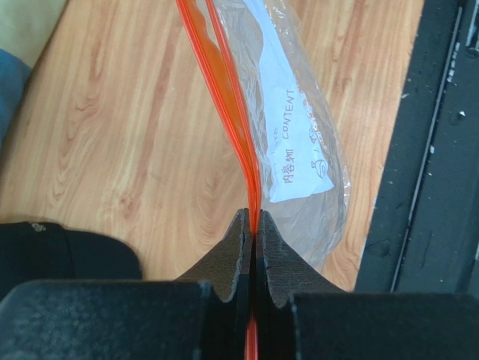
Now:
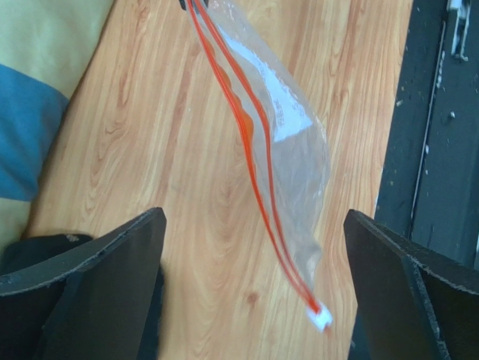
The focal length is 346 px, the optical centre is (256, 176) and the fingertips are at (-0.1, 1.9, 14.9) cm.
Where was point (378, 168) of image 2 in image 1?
[379, 167]
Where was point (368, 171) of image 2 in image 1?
[368, 169]
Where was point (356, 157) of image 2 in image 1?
[356, 154]
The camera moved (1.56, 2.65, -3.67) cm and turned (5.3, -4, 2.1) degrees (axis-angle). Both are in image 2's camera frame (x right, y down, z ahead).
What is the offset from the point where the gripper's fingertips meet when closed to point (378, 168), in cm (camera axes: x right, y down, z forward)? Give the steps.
Same point in image 1: (379, 167)
Lens distortion: small
Corrected for the turn = (379, 167) rotated by (-5.3, 4, -2.1) degrees = (407, 194)
Disparity in x = 407 - 378 = 29 px
Pixels from centre = 407 - 256 = 151 px
Depth = (focal length * move right - pixels from centre * move ahead) / disparity = (346 * 1.56 - 151 * (-3.67)) / 29 = (539.76 - (-554.17)) / 29 = 1093.93 / 29 = 37.7 cm
Right of the camera = (x - centre x) * depth / focal length = (378 - 256) * 37.7 / 346 = 13.3 cm
Down from the camera = (y - centre y) * depth / focal length = (168 - 176) * 37.7 / 346 = -0.9 cm
From the fingertips = (right, down, depth) - fingertips = (13.3, -0.9, 37.7) - (-0.1, 1.9, 14.9) = (13.4, -2.8, 22.8) cm
If I closed now, would that point be between the fingertips? no
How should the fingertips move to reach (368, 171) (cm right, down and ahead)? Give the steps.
Same point in image 1: (368, 169)
Lens distortion: small
Corrected for the turn = (368, 169) rotated by (-5.3, 4, -2.1) degrees = (396, 197)
Disparity in x = 396 - 368 = 28 px
Pixels from centre = 396 - 256 = 140 px
Depth = (focal length * move right - pixels from centre * move ahead) / disparity = (346 * 1.56 - 140 * (-3.67)) / 28 = (539.76 - (-513.8)) / 28 = 1053.56 / 28 = 37.6 cm
Right of the camera = (x - centre x) * depth / focal length = (368 - 256) * 37.6 / 346 = 12.2 cm
Down from the camera = (y - centre y) * depth / focal length = (171 - 176) * 37.6 / 346 = -0.5 cm
From the fingertips = (right, down, depth) - fingertips = (12.2, -0.5, 37.6) - (-0.1, 1.9, 14.9) = (12.3, -2.4, 22.7) cm
If I closed now, would that point be between the fingertips? no
